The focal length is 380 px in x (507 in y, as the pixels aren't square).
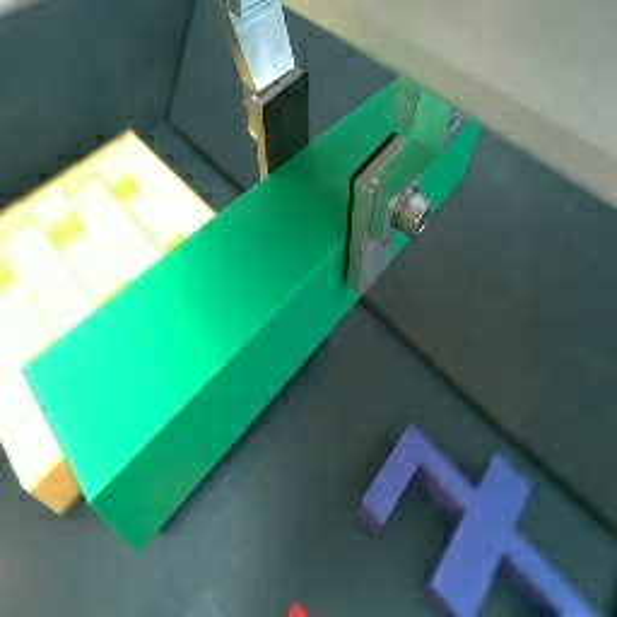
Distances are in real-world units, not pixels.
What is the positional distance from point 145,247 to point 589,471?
0.427 m

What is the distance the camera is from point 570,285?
1.024ft

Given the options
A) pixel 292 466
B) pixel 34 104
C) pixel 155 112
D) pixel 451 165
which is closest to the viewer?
pixel 451 165

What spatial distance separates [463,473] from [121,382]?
0.312 meters

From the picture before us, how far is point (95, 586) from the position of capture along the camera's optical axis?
28.3 cm

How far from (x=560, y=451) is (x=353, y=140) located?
0.294 meters

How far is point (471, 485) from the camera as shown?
12.82 inches

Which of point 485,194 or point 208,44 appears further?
point 208,44

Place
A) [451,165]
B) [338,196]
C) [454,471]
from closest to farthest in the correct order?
1. [338,196]
2. [451,165]
3. [454,471]

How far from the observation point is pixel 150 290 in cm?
12.2

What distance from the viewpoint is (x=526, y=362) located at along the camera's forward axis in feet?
1.088

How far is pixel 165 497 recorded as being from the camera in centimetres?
11.4

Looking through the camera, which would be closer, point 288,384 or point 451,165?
point 451,165

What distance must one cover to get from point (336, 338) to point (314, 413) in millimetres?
68

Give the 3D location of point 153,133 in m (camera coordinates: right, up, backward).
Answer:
(-0.217, 0.191, -0.546)

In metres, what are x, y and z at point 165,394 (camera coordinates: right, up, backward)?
(-0.038, -0.018, -0.103)

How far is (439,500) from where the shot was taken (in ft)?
1.015

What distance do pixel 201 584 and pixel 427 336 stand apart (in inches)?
10.27

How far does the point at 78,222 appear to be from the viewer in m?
0.385

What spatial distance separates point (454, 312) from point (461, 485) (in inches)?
4.84

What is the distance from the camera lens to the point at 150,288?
0.123 metres

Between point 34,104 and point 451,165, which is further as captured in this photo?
point 34,104

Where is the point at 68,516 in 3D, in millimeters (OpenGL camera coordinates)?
(-191, -129, -305)
